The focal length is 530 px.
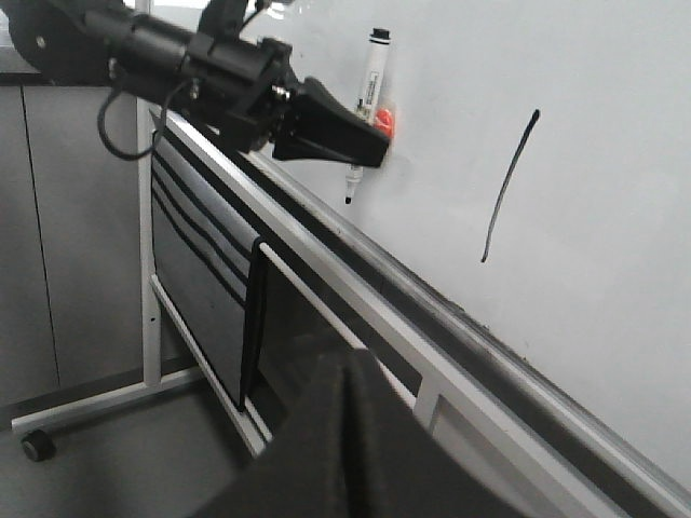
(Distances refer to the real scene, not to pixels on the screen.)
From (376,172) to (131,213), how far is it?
765 mm

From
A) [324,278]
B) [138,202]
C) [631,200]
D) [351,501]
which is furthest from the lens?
[138,202]

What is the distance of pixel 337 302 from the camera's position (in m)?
0.519

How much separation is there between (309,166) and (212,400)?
3.397ft

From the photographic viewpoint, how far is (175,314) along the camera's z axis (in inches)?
39.06

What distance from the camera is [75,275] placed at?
3.471ft

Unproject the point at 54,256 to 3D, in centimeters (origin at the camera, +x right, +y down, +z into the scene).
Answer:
(-56.1, 1.6, 101.5)

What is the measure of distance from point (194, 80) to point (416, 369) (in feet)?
0.889

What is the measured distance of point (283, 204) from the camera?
587mm

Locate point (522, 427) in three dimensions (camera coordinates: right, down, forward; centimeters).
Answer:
(11.5, 12.0, 35.5)

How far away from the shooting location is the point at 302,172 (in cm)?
52.9

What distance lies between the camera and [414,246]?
406 millimetres

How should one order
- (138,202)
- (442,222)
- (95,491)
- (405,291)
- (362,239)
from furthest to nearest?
(95,491) → (138,202) → (362,239) → (405,291) → (442,222)

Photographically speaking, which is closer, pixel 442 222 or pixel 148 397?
pixel 442 222

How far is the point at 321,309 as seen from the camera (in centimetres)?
54.2

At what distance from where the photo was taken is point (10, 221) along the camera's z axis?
36.97 inches

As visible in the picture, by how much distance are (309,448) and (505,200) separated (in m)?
0.279

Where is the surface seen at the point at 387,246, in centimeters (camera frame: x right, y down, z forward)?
(3.1, -0.1, 43.4)

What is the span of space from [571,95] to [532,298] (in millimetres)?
119

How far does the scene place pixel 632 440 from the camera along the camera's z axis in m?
0.287

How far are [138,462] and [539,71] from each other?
48.12 inches

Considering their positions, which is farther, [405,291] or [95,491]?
[95,491]

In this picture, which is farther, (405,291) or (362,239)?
(362,239)
